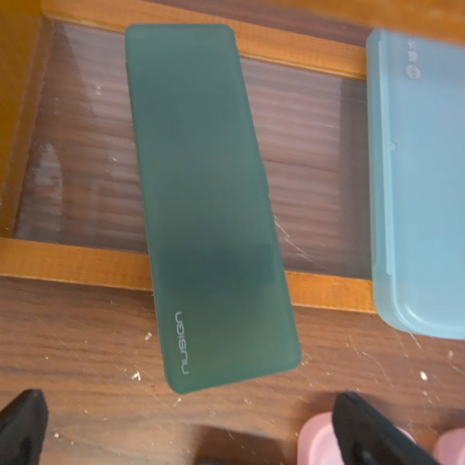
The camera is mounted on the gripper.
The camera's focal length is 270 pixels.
The approach depth from the fingertips to the teal case near 225,318 is about 43mm.
Compared with the jaws, the teal case near 225,318 is off to the right.
